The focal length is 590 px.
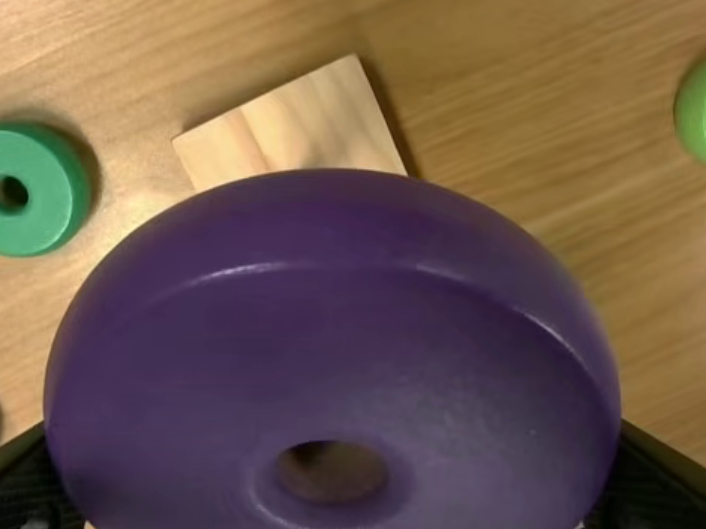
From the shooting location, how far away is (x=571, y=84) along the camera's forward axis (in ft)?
0.86

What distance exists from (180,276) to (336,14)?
0.21m

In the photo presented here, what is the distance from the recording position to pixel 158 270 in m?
0.07

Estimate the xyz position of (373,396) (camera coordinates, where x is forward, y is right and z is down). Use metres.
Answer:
(0.074, 0.003, 0.016)

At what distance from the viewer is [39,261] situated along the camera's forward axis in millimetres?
263

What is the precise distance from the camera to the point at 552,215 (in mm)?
283

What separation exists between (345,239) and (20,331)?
10.37 inches

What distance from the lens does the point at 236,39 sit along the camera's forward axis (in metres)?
0.24

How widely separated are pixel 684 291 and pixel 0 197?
12.83 inches

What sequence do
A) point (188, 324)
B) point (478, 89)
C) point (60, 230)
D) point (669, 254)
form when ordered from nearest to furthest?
point (188, 324)
point (60, 230)
point (478, 89)
point (669, 254)

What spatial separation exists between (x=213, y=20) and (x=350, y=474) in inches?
8.22

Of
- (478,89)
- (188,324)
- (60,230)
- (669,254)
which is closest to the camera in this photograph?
(188,324)

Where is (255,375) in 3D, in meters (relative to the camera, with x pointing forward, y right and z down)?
(0.072, -0.012, 0.014)

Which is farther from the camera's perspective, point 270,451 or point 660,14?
point 660,14

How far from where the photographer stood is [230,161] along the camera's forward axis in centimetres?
23.9

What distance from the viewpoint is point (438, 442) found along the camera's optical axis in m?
0.08

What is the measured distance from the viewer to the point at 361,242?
0.215 ft

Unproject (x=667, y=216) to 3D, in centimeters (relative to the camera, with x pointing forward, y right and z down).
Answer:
(29.0, 15.3, -2.3)

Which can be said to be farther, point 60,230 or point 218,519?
point 60,230

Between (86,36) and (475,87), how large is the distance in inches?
6.59

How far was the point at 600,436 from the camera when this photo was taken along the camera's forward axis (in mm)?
78

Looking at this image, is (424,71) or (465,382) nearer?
(465,382)
